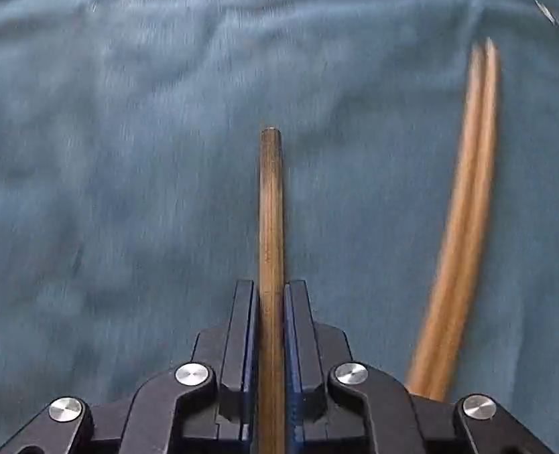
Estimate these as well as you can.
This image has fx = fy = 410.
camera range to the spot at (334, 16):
185 millimetres
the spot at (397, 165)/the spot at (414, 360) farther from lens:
the spot at (397, 165)
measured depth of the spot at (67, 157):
140 millimetres
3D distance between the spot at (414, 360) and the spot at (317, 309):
39 millimetres
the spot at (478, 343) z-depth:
138 millimetres
